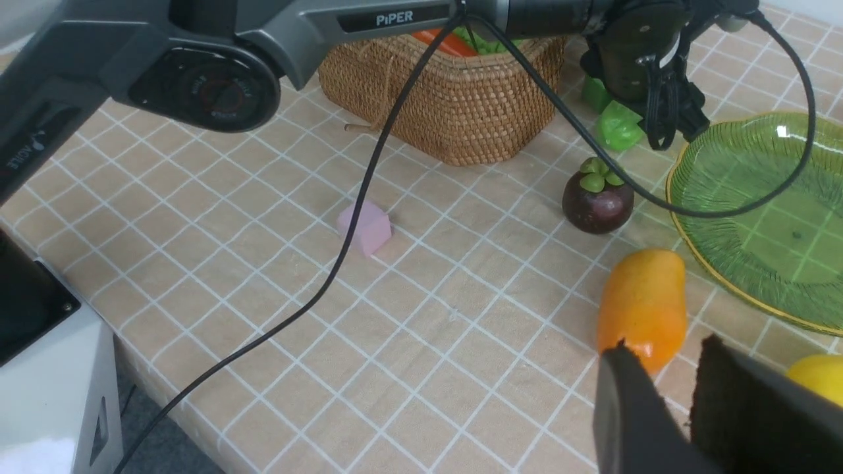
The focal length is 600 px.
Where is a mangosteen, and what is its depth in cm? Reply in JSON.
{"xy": [598, 198], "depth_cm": 52.8}
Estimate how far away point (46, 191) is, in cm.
63.4
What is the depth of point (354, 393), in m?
0.48
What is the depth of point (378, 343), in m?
0.51
